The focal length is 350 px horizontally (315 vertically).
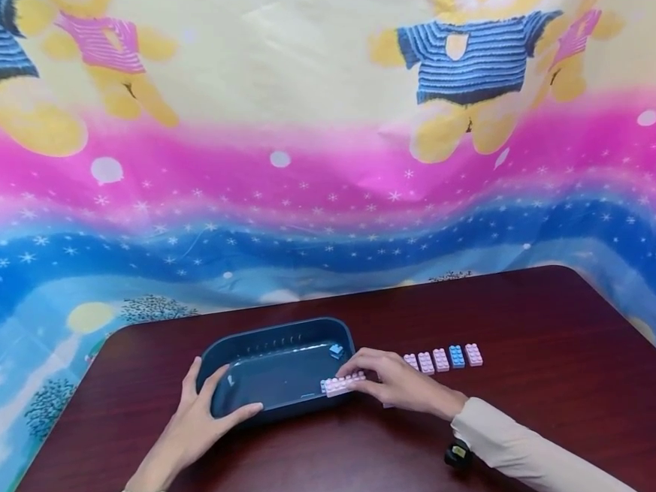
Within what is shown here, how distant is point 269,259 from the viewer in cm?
68.6

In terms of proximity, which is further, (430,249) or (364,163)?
(430,249)

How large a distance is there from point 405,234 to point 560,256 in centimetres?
41.6

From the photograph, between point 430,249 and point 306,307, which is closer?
point 430,249

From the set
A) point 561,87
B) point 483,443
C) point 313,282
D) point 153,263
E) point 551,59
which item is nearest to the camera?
point 483,443

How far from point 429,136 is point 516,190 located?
0.879ft

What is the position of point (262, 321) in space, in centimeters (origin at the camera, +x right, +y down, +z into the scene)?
(-14.3, 18.5, 80.9)

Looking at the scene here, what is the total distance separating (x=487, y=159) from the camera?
52.7 centimetres

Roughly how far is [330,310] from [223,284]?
21.7 centimetres

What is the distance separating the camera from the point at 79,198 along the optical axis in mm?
545

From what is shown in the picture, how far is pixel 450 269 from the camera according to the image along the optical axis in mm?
757

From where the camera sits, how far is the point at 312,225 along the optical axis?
0.591 meters

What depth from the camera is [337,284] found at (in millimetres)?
742

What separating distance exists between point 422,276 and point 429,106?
1.365ft

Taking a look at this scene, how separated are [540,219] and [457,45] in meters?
0.422

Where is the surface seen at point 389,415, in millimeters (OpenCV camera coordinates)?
(94, 289, 531)

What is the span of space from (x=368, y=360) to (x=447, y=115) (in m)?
0.382

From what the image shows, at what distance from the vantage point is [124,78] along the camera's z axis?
475 millimetres

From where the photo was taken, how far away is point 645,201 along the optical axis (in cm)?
56.8

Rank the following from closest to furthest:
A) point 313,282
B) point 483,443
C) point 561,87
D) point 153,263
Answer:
point 483,443 < point 561,87 < point 153,263 < point 313,282

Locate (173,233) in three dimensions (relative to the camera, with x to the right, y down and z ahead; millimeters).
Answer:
(-252, -23, 624)

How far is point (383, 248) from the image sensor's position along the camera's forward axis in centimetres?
63.8

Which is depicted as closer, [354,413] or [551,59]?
[551,59]
